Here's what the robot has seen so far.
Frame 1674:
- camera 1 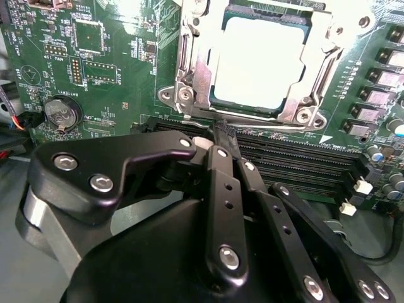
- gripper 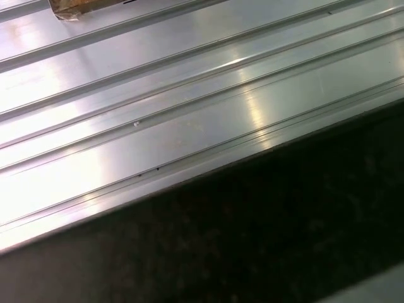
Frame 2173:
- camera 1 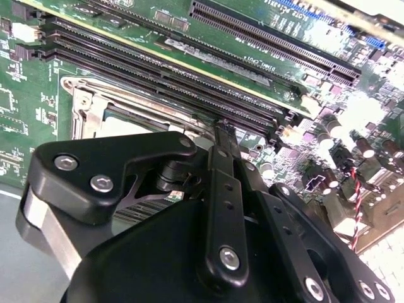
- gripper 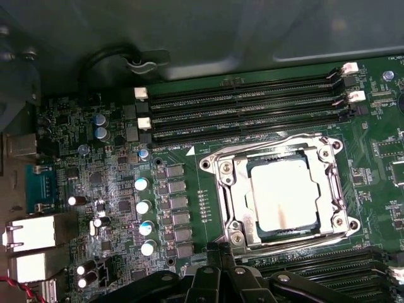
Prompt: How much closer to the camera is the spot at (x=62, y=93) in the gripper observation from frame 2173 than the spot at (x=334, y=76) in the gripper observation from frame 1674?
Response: 3.8cm

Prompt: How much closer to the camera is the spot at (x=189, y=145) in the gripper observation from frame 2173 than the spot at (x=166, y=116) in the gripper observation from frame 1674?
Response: 2.7cm

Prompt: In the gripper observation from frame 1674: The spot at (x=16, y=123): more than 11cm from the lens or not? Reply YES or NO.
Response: YES

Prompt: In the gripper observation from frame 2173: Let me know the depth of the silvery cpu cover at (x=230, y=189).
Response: around 16.6cm

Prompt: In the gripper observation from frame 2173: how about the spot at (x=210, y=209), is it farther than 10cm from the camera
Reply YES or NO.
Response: YES

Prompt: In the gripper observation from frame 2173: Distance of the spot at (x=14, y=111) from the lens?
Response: around 12.4cm

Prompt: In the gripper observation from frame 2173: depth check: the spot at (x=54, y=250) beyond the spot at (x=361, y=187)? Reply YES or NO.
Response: NO

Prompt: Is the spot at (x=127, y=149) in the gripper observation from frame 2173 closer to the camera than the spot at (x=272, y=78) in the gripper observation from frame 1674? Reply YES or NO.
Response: YES

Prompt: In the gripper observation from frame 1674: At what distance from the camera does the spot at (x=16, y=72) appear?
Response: around 19.2cm

